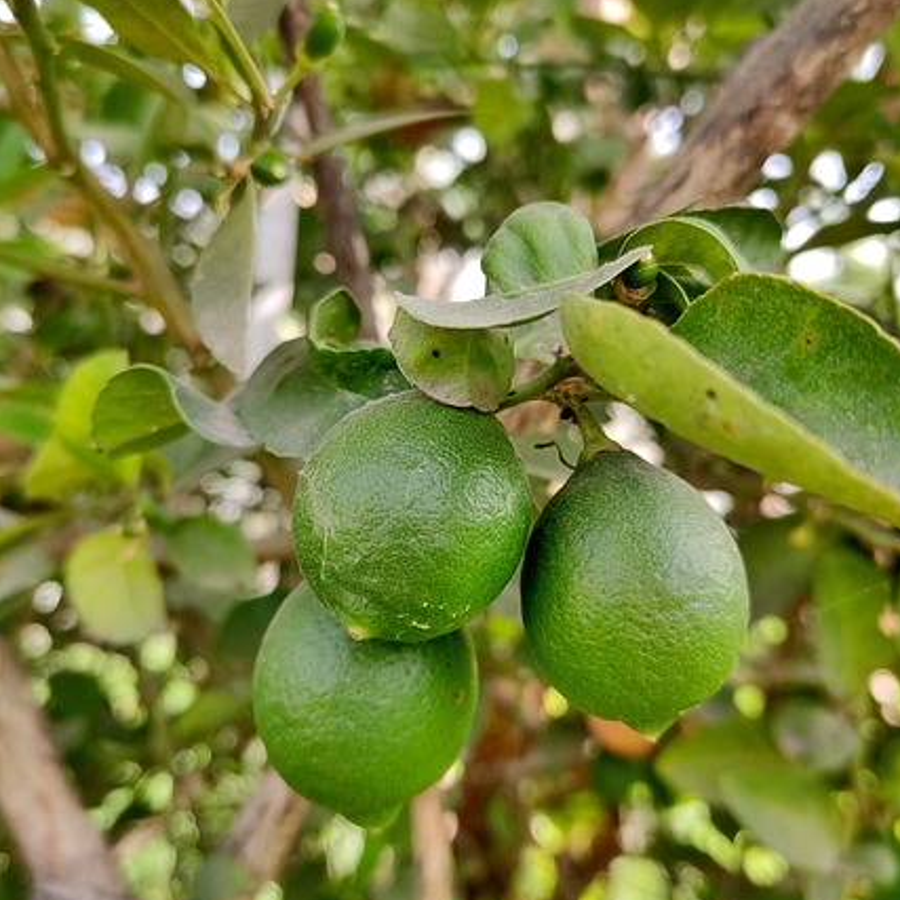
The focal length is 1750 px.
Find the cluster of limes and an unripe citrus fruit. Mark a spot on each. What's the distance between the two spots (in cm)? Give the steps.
Cluster of limes: at (443, 563), depth ≈ 30.9 cm
Unripe citrus fruit: at (633, 593), depth ≈ 31.4 cm
Gap across the image ≈ 3.4 cm
Depth gap = 31.4 - 30.9 = 0.5 cm
Straight-line distance = sqrt(gap across the image^2 + depth gap^2) = sqrt(3.4^2 + 0.5^2) = 3.4 cm
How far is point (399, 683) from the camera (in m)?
0.34
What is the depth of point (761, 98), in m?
0.40
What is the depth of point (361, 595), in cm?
31.4
